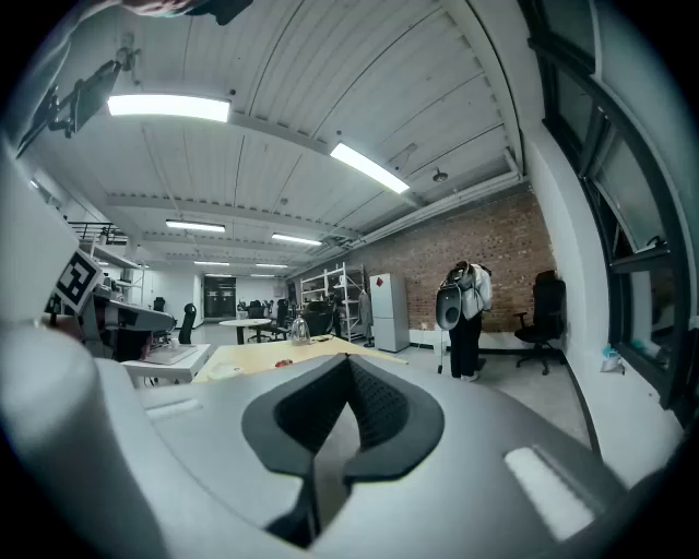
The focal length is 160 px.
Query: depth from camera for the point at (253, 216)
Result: Its depth is about 278 cm.
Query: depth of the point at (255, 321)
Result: I'd say 274 cm.
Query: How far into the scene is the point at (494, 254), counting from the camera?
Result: It's 211 cm away.
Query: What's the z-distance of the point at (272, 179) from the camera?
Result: Roughly 212 cm.
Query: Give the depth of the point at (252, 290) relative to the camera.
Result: 533 cm, roughly.
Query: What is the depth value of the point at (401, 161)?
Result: It's 196 cm away.
